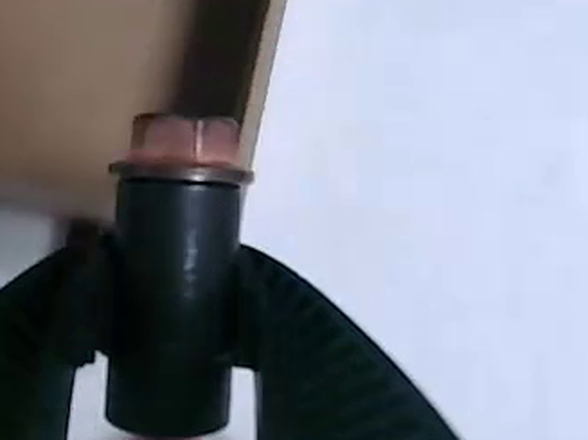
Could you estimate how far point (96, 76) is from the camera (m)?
0.257 m.

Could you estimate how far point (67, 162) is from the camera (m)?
0.250 m.

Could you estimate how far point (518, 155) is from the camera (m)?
0.268 m.

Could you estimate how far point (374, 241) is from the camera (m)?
0.257 m.

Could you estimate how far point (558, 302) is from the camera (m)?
0.259 m.

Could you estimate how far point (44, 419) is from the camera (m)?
0.095 m.

